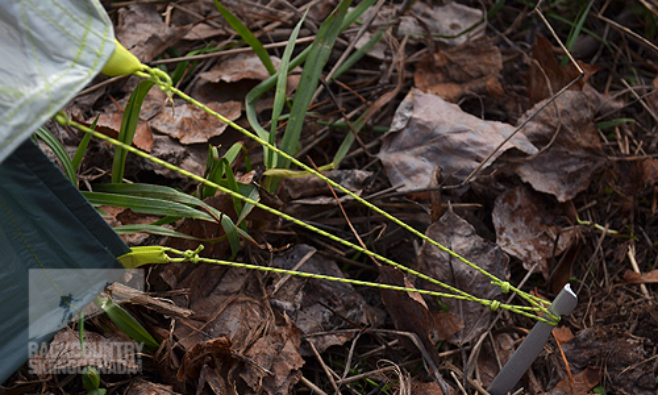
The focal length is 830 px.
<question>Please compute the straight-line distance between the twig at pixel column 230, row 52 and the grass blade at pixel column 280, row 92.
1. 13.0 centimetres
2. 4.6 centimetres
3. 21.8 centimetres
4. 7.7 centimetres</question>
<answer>4. 7.7 centimetres</answer>
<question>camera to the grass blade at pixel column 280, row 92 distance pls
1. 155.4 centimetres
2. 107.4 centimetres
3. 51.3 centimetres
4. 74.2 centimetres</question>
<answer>3. 51.3 centimetres</answer>
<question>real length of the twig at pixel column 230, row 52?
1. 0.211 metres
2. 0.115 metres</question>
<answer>2. 0.115 metres</answer>
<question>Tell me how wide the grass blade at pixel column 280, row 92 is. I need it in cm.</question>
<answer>0.6 centimetres</answer>
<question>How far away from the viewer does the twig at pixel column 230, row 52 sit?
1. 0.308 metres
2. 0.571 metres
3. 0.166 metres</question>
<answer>2. 0.571 metres</answer>
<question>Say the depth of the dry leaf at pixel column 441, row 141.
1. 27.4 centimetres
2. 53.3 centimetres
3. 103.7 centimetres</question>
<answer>2. 53.3 centimetres</answer>
